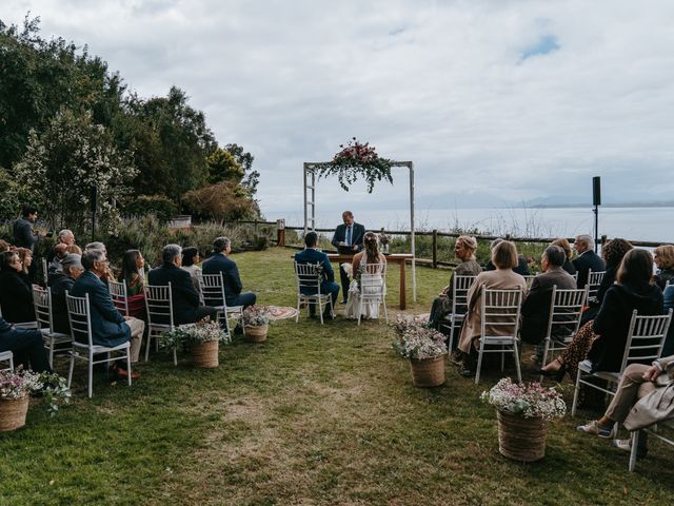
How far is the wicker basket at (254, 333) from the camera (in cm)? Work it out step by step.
Edges: (243, 333), (268, 333)
True size: about 31.6 cm
Apparent size = 268 - 243 = 25 px
Focal length: about 510 px
Depth = focal length * true size / apparent size = 510 * 31.6 / 25 = 644.6 cm
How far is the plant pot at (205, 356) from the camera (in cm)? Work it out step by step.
Edges: (206, 340), (206, 368)
True size: about 30.2 cm
Apparent size = 368 - 340 = 28 px
Depth = focal length * true size / apparent size = 510 * 30.2 / 28 = 550.1 cm
